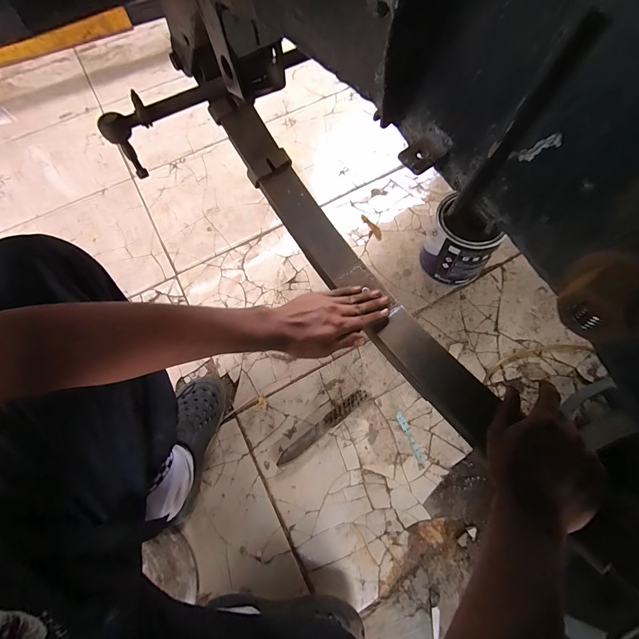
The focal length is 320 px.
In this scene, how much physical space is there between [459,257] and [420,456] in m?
0.409

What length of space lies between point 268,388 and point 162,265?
0.430 m

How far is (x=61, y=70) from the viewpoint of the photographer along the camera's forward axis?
1.127 metres

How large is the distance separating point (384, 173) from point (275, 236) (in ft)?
1.223

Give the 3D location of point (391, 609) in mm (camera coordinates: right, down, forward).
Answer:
(121, 484, 538)

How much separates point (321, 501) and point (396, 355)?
1.107ft

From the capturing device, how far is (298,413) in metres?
0.673

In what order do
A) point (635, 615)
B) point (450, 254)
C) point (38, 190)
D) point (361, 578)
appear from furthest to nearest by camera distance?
point (38, 190)
point (450, 254)
point (361, 578)
point (635, 615)

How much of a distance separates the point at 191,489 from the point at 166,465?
8.6 centimetres

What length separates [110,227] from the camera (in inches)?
34.52

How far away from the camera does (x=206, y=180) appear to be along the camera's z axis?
94.4 cm

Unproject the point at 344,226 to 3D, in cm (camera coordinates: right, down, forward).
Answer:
(6.6, -25.1, 86.5)

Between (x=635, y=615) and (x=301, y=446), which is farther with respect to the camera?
(x=301, y=446)

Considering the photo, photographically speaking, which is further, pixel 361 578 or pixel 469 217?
pixel 469 217

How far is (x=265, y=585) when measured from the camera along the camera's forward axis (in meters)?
0.547

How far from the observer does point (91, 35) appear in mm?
1020

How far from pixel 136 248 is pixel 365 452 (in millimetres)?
756

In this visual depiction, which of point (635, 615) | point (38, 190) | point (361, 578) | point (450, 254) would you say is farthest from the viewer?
point (38, 190)

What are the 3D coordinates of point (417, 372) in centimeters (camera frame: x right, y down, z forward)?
(13.9, 7.5, 45.7)

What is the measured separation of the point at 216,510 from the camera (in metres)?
0.598

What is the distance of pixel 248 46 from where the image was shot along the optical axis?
35.5cm

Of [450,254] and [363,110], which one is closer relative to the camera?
[450,254]

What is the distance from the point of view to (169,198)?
92.3 centimetres
